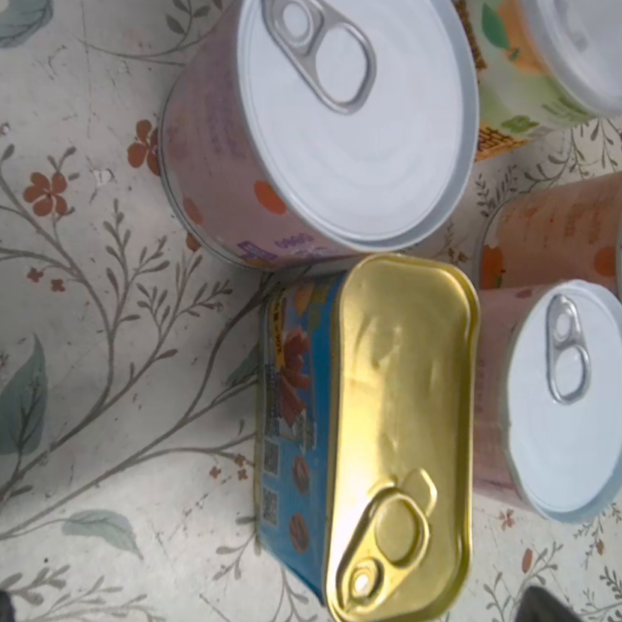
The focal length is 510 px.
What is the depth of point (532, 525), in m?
0.250
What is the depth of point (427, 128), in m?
0.137
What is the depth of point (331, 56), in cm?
12.3
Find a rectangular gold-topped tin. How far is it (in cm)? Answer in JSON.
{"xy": [369, 334], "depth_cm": 14.1}
